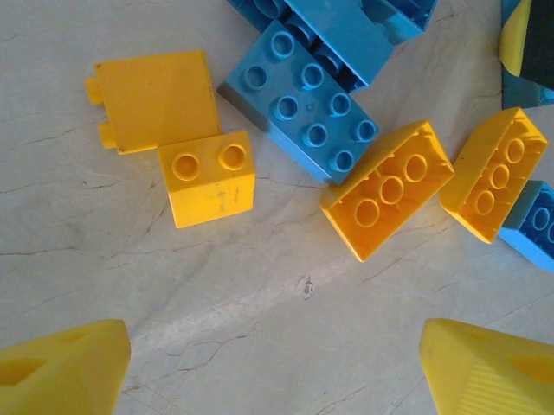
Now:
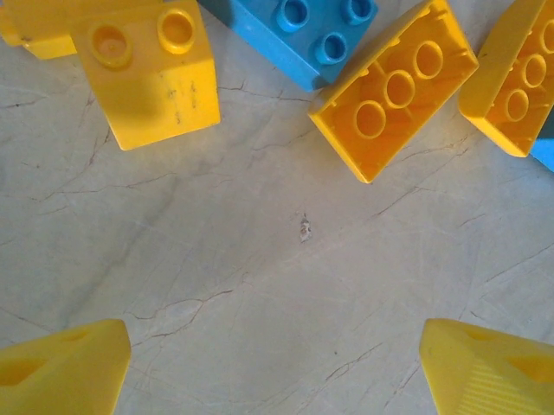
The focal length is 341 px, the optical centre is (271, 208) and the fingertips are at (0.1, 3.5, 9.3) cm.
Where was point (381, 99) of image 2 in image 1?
[377, 197]
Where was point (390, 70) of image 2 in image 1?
[386, 175]
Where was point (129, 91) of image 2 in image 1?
[192, 194]
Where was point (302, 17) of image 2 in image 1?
[321, 139]
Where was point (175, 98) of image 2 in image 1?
[223, 196]
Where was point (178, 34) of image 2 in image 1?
[234, 157]
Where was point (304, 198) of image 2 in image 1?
[309, 264]
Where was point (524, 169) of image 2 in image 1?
[492, 246]
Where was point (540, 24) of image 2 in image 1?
[505, 142]
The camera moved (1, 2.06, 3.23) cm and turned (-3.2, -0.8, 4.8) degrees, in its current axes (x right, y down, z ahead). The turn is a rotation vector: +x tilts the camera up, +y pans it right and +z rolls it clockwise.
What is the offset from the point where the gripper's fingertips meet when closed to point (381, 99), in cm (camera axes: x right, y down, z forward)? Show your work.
Match in image 1: (377, 197)
Lens distortion: small
Corrected for the turn = (377, 197) rotated by (3.2, 0.8, -4.8) degrees = (381, 169)
Disparity in y = 169 - 99 = 70 px
Pixels from centre = 169 - 208 = -39 px
Depth = (focal length * move down - pixels from centre * move ahead) / disparity = (341 * 2.06 - (-39) * 3.23) / 70 = (702.46 - (-125.97)) / 70 = 828.43 / 70 = 11.8 cm
Right of the camera = (x - centre x) * depth / focal length = (381 - 271) * 11.8 / 341 = 3.8 cm
Down from the camera = (y - centre y) * depth / focal length = (99 - 208) * 11.8 / 341 = -3.8 cm
Offset = (right, down, depth) - fingertips = (3.8, -3.8, 11.8) - (0.1, 3.5, 9.3) = (3.7, -7.3, 2.5) cm
Between the fingers? no
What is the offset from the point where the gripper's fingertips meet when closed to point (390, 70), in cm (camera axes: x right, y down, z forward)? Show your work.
Match in image 1: (386, 175)
Lens distortion: small
Corrected for the turn = (386, 175) rotated by (3.2, 0.8, -4.8) degrees = (388, 146)
Disparity in y = 146 - 70 = 76 px
Pixels from centre = 146 - 208 = -62 px
Depth = (focal length * move down - pixels from centre * move ahead) / disparity = (341 * 2.06 - (-62) * 3.23) / 76 = (702.46 - (-200.26)) / 76 = 902.72 / 76 = 11.9 cm
Right of the camera = (x - centre x) * depth / focal length = (390 - 271) * 11.9 / 341 = 4.2 cm
Down from the camera = (y - centre y) * depth / focal length = (70 - 208) * 11.9 / 341 = -4.8 cm
Offset = (right, down, depth) - fingertips = (4.2, -4.8, 11.9) - (0.1, 3.5, 9.3) = (4.1, -8.3, 2.6) cm
Between the fingers? no
